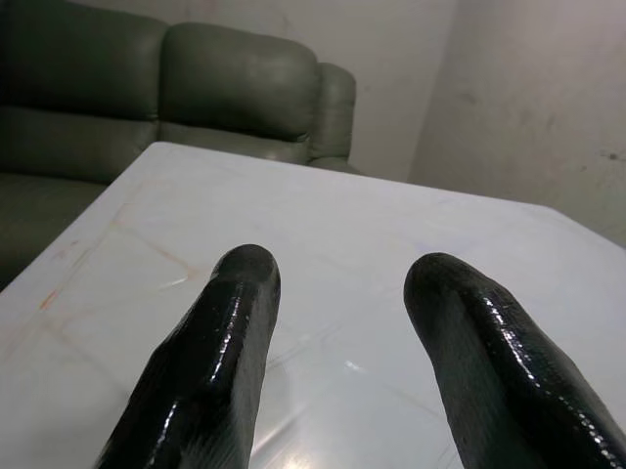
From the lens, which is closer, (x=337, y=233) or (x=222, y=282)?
(x=222, y=282)

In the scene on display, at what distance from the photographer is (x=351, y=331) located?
0.313 meters

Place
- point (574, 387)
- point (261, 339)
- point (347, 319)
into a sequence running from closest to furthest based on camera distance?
1. point (574, 387)
2. point (261, 339)
3. point (347, 319)

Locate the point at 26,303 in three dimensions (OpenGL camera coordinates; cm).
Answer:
(-19.7, -4.9, -26.1)

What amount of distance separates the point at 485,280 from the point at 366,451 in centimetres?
17.7

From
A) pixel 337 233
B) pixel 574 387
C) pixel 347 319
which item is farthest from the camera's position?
pixel 337 233

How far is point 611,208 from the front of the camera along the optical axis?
2.706ft

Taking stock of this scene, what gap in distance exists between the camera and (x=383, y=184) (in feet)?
2.803

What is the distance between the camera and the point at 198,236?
0.401 m

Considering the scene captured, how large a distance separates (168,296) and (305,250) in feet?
0.527

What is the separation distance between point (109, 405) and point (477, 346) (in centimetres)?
21.1

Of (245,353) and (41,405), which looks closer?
(245,353)

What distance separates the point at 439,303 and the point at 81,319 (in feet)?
0.845

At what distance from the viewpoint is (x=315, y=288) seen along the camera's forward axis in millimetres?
359

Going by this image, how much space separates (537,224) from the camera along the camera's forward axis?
75.8cm

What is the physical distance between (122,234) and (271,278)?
1.091 ft

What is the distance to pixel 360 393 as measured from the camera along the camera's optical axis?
0.839 ft

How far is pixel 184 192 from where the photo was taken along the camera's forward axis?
501 mm

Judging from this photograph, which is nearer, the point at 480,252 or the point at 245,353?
the point at 245,353

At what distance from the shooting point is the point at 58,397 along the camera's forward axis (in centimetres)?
20.5

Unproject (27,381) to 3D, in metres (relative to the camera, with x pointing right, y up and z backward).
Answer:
(-0.157, -0.081, -0.210)

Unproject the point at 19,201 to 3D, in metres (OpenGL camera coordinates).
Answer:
(-0.751, 0.072, -0.974)

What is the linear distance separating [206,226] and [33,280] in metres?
0.174
